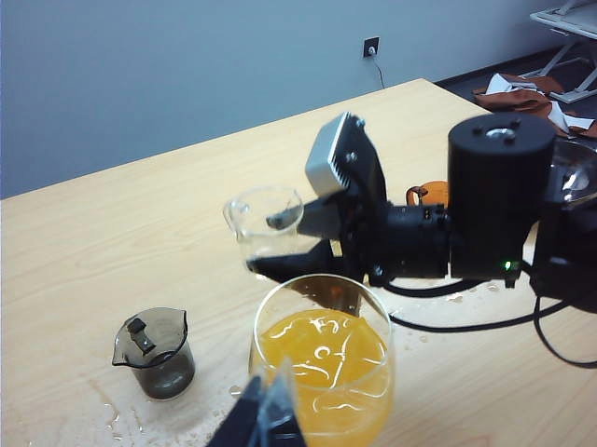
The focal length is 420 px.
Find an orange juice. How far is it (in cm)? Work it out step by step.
Pixel: (334, 351)
Edges: (297, 396), (386, 350)
Span in the image = sqrt((386 - 297)^2 + (396 - 350)^2) = 100 px
Physical span ≈ 5.2 cm
Distance from the camera = focal length * physical span / span in the image = 420 * 5.2 / 100 = 21.8 cm
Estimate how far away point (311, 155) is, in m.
0.283
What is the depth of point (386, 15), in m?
2.156
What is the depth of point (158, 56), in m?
1.621
